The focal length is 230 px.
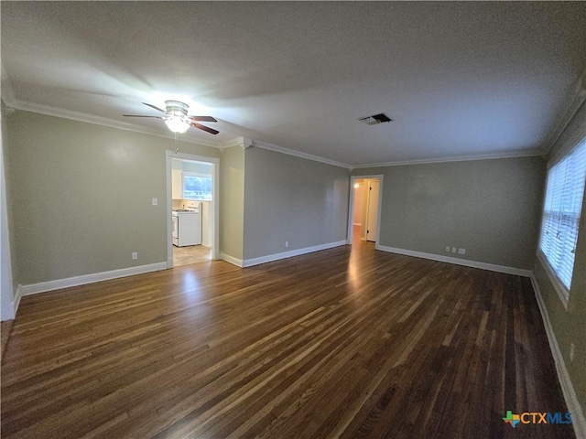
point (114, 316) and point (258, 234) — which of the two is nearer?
point (114, 316)

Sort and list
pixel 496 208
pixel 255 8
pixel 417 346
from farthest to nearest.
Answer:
pixel 496 208 → pixel 417 346 → pixel 255 8

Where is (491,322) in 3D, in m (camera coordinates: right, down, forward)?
(2.31, 1.20, 2.73)

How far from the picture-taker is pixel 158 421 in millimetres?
1411

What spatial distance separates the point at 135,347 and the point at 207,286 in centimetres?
146

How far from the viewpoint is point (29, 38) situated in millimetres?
1618

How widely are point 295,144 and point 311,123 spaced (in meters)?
1.34

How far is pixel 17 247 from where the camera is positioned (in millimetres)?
2941

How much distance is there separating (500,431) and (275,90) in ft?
10.1

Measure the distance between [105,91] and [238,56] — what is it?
5.57ft

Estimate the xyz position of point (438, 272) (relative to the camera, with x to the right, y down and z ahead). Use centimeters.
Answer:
(286, 104, 462)

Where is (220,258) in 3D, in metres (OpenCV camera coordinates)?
(-1.58, 0.84, 5.09)

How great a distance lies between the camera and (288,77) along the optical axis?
205 centimetres

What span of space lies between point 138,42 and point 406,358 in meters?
3.25

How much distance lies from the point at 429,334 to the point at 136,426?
257 cm

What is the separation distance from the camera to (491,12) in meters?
1.27

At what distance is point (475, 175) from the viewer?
196 inches

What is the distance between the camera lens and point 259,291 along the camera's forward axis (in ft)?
11.3

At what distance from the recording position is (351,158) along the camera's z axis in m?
5.80

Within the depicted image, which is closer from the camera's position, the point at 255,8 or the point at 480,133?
the point at 255,8

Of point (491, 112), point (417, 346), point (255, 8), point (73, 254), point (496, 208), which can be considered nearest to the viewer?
point (255, 8)

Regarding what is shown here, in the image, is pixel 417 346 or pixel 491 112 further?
pixel 491 112

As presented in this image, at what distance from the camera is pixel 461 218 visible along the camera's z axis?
5188 mm
